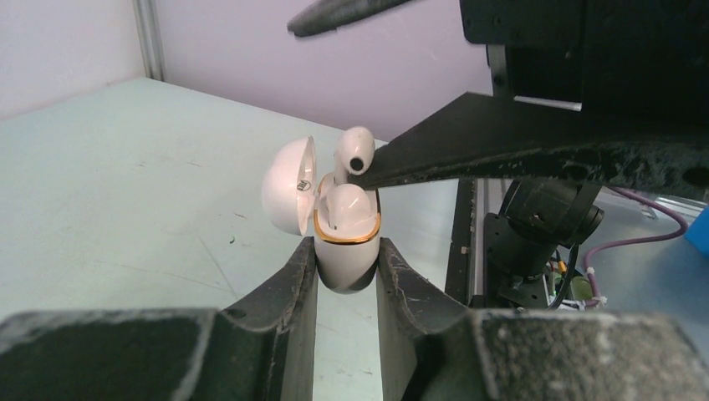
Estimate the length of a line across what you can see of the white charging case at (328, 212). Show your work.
True size ≈ 5.0 cm
Opposite edges: (278, 153), (374, 266)
Size in the image = √((374 - 278)² + (266 - 153)²) = 148 px
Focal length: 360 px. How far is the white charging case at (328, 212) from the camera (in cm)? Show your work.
Distance from the camera = focal length × true size / size in the image = 360 × 5.0 / 148 = 12.2 cm
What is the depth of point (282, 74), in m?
0.735
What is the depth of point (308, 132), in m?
0.680
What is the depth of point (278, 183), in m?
0.110
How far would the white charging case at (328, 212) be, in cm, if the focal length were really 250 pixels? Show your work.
Distance from the camera = focal length × true size / size in the image = 250 × 5.0 / 148 = 8.4 cm
